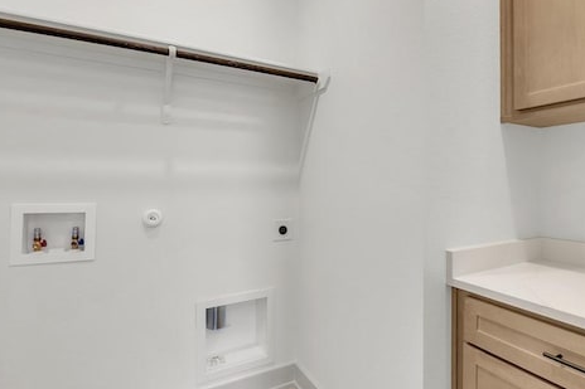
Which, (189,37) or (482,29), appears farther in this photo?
(189,37)

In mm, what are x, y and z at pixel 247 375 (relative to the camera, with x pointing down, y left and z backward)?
(1022, 239, -1932)

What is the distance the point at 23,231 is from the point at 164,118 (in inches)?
29.3

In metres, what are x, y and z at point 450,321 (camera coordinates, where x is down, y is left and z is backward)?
(0.46, -0.57, -1.16)

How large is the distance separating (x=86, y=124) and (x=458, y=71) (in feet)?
5.21

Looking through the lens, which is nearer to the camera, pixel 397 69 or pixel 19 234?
pixel 397 69

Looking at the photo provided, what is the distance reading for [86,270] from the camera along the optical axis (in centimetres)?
163

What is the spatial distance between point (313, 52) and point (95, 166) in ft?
4.01

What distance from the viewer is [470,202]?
46.4 inches

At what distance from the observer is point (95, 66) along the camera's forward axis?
64.1 inches

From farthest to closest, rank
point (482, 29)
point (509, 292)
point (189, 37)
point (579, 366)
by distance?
point (189, 37), point (482, 29), point (509, 292), point (579, 366)

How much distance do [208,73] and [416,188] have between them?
125cm

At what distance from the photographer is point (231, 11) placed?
6.23 ft

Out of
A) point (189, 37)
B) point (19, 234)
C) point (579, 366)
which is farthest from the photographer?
point (189, 37)

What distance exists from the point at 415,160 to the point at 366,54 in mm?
562

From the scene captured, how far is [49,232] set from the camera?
1.60 m

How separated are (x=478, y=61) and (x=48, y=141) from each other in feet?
5.87

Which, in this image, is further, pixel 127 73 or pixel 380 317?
pixel 127 73

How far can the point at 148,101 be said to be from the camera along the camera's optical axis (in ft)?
5.65

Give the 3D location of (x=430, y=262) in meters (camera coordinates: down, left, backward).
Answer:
(0.23, -0.48, -1.11)

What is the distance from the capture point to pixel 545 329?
88cm

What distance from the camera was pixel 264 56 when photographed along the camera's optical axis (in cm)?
198

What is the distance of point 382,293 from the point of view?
51.8 inches
